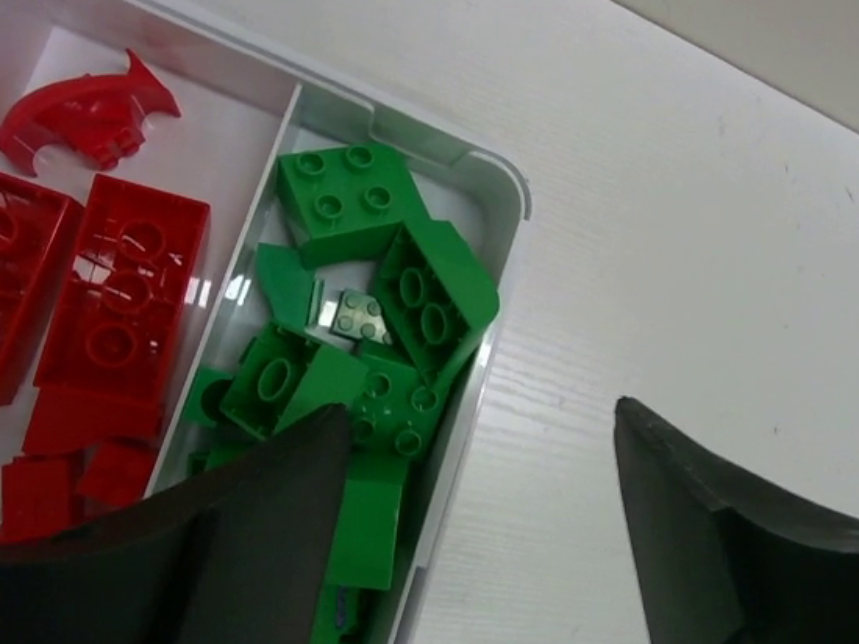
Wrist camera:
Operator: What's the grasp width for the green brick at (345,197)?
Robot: Roughly 1.7 inches
